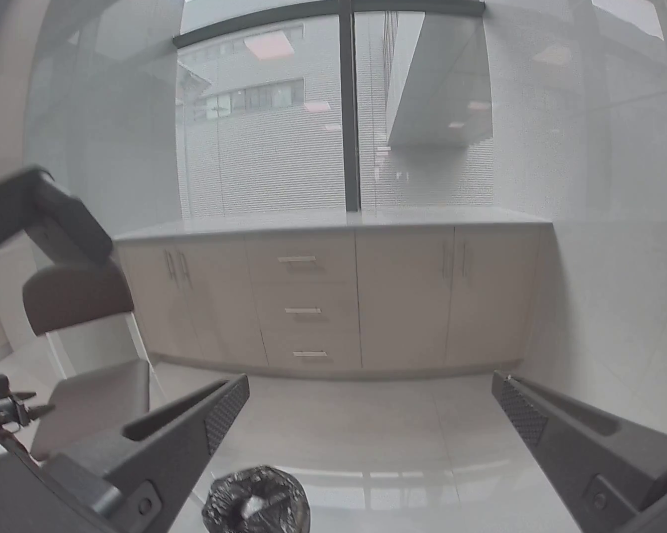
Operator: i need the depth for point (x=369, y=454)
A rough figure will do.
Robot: 33 inches.
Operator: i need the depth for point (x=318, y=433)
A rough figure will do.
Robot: 38 inches.
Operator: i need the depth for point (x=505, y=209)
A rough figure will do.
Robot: 44 inches.
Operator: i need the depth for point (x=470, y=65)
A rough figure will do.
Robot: 42 inches.
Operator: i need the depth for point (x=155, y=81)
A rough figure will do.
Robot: 48 inches.
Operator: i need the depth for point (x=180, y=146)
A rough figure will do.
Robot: 60 inches.
